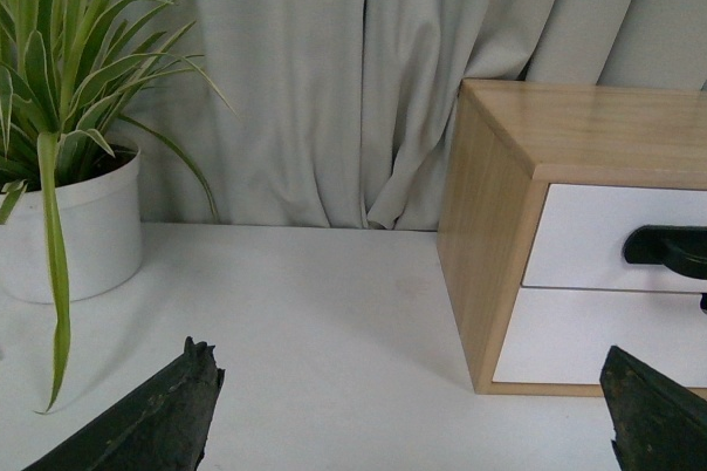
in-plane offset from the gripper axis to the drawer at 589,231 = 15 cm to the right, then 6 cm down
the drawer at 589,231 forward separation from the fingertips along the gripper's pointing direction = 21 cm
